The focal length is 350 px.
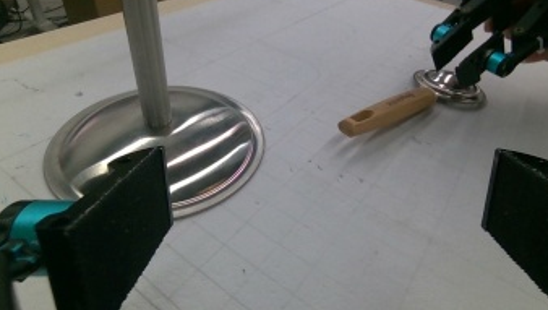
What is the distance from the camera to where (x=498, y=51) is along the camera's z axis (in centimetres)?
24.7

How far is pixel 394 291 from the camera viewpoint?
0.188 metres

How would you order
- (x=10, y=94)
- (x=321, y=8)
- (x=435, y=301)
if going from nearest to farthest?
(x=435, y=301) → (x=10, y=94) → (x=321, y=8)

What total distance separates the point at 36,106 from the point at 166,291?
0.202 m

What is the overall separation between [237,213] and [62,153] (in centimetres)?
12.7

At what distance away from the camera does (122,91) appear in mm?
309

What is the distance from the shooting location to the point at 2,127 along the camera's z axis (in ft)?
0.872

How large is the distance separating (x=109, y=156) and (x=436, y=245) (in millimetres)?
215

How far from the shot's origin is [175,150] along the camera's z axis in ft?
0.799

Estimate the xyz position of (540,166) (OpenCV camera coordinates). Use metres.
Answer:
(0.061, 0.003, 0.076)

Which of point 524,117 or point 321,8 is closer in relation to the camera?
point 524,117

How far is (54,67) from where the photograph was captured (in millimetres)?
334

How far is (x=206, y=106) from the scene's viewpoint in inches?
11.33

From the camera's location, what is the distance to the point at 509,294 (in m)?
0.190

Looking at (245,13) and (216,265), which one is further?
(245,13)

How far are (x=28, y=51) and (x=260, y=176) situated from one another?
0.957ft

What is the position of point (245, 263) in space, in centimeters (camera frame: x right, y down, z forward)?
(-1.5, 6.0, 19.6)

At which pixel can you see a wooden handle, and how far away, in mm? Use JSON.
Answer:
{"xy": [389, 111], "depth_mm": 277}
